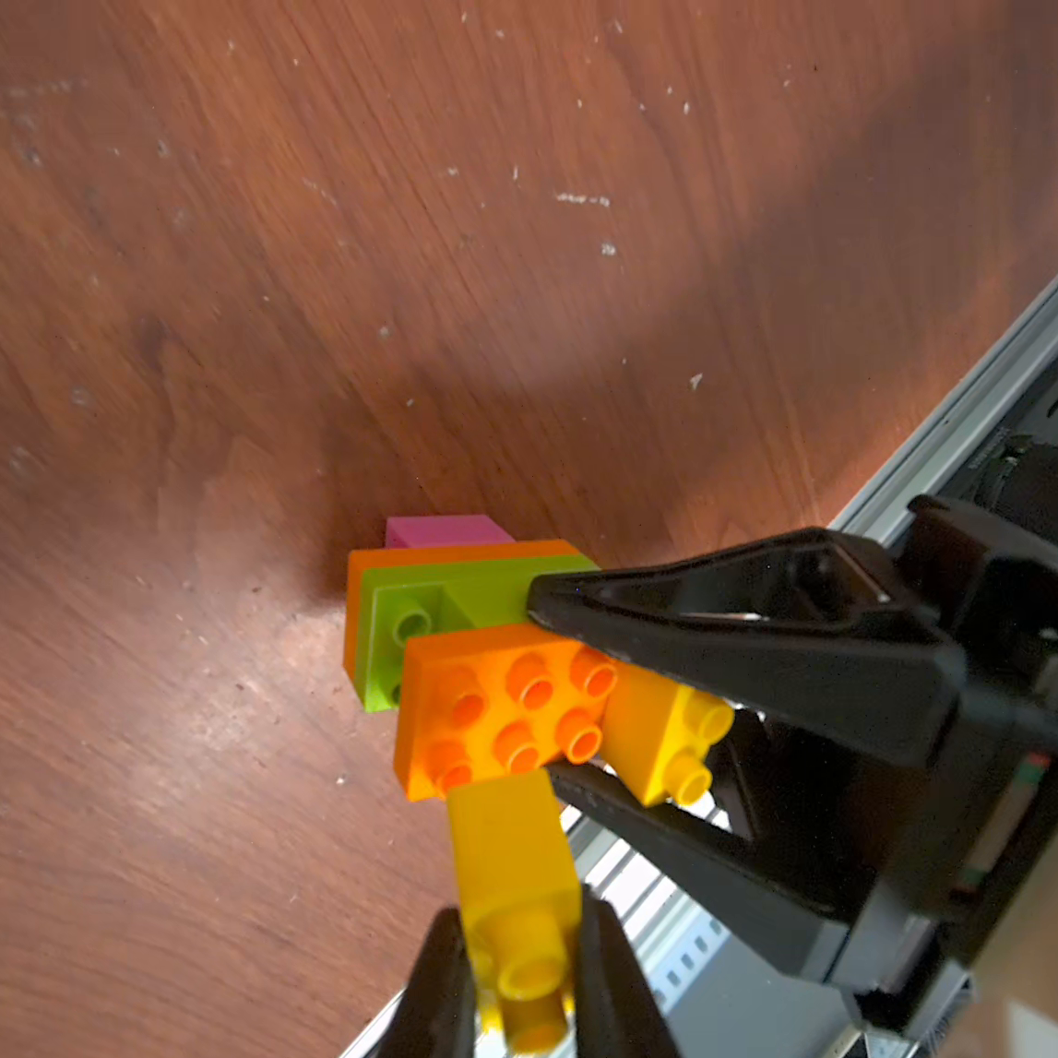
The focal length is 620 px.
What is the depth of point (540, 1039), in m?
0.075
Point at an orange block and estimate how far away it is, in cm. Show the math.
Position in the image: (506, 689)
Endpoints: (399, 720), (608, 694)
Apparent size = √((608 − 399)² + (720 − 694)²) = 211 px
Physical size ≈ 5.0 cm
Distance from the camera = focal length × physical size ÷ apparent size = 620 × 5.0 ÷ 211 = 14.7 cm
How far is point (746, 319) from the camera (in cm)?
22.8
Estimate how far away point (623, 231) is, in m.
0.191
